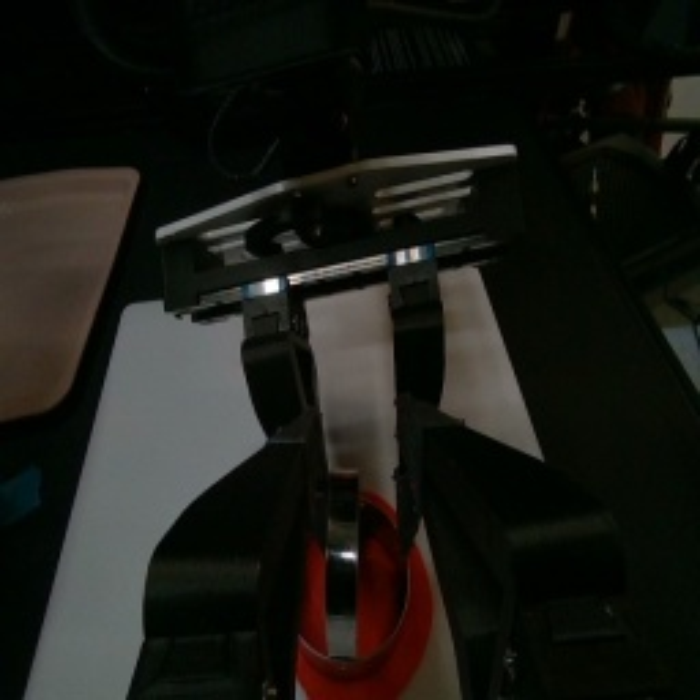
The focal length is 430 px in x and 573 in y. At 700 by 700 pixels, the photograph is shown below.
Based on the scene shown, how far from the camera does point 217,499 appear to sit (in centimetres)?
8.8

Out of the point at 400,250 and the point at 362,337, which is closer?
the point at 400,250

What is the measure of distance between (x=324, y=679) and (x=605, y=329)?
0.25 m

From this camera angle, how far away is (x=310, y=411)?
136mm

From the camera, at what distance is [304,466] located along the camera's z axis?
0.385 ft

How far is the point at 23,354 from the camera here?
11.70 inches

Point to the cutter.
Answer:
(351, 542)

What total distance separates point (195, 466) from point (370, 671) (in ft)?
0.44

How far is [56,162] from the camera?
1.405ft

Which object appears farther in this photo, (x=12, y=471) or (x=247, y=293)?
(x=12, y=471)

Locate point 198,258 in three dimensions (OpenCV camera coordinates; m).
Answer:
(-0.060, -0.028, 0.165)

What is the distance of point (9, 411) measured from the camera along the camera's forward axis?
268mm

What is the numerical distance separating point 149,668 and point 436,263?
0.13m

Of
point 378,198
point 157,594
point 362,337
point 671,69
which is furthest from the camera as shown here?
point 671,69

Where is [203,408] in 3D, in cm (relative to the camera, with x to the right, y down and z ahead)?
(-9.4, 2.5, 26.8)

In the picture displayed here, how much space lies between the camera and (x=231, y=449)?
0.25 m

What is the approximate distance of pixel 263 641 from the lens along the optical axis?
0.07 metres

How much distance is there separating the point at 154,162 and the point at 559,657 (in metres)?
0.46
